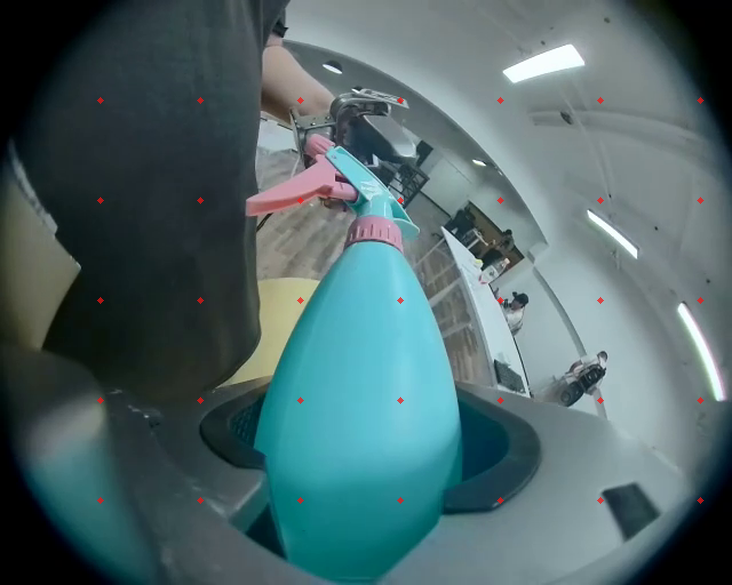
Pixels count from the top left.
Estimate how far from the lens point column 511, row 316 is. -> 226 cm
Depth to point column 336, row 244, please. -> 207 cm
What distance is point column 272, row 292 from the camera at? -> 45 cm
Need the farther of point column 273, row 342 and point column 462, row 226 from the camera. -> point column 462, row 226
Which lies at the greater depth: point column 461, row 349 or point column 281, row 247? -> point column 461, row 349
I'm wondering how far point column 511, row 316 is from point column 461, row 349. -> 107 cm
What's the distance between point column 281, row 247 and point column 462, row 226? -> 417 cm
